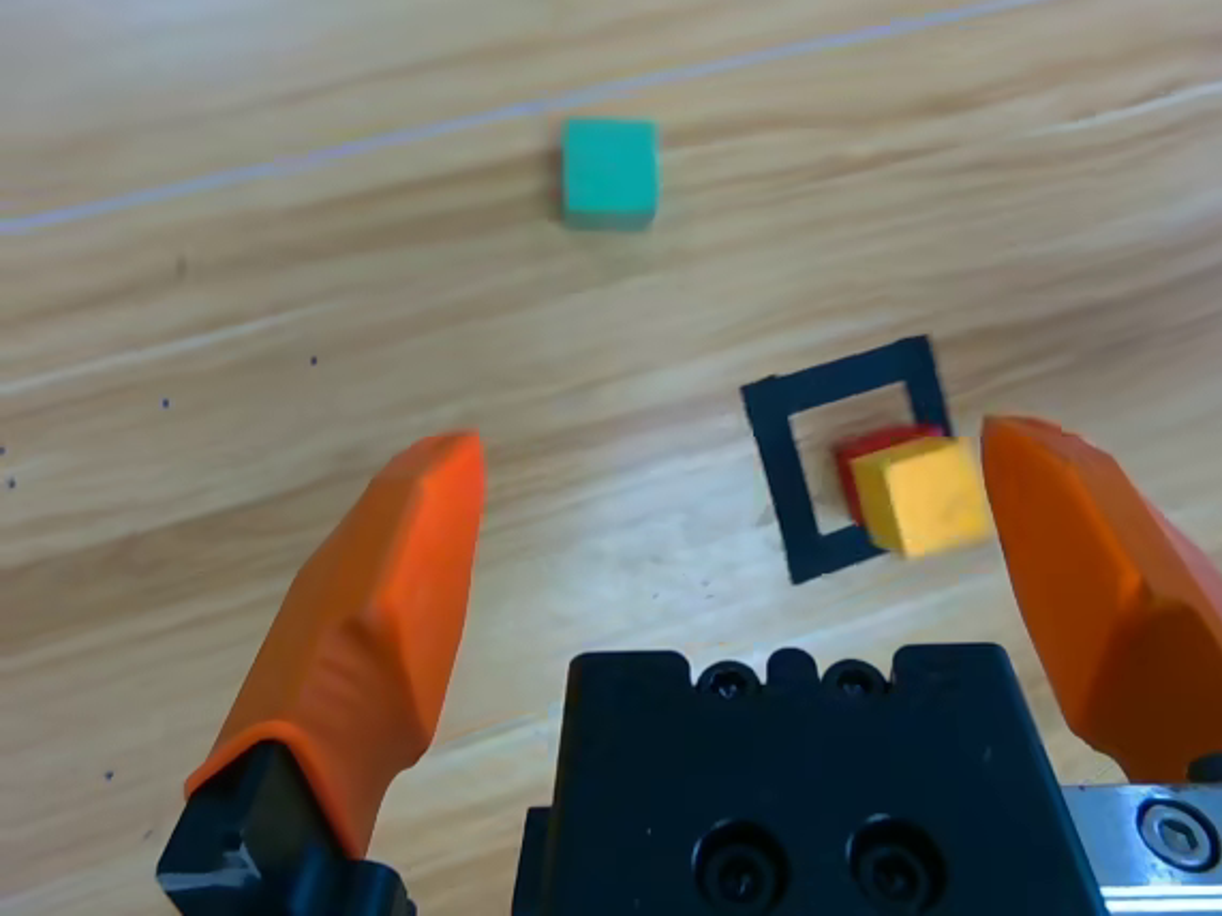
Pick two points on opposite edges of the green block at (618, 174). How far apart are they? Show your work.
Actual span ≈ 4.1 cm
Opposite edges: (561, 174), (658, 174)
Span in pixels = 658 - 561 = 97 px
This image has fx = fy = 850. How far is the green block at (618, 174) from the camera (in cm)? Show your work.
Distance = focal length · actual span / span in pixels = 850 · 4.1 / 97 = 35.9 cm
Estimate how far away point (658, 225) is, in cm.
40.6
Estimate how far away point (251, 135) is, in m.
0.38
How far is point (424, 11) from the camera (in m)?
0.39
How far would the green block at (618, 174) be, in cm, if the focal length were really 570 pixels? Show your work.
Distance = focal length · actual span / span in pixels = 570 · 4.1 / 97 = 24.1 cm
